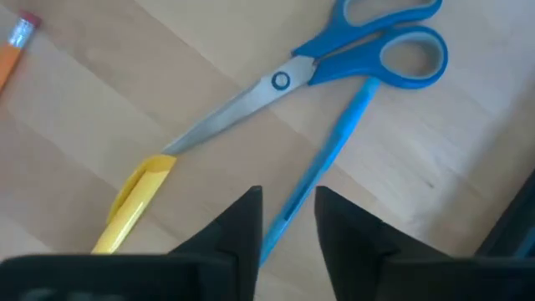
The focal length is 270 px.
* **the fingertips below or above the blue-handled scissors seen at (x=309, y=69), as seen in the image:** Below
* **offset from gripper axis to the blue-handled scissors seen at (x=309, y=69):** Right 16mm, up 42mm
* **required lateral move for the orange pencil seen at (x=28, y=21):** Left
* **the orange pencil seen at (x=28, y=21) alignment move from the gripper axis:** Left 146mm, up 70mm
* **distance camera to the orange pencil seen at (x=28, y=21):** 153mm
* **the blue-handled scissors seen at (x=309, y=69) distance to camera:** 171mm
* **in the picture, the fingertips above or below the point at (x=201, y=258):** Above
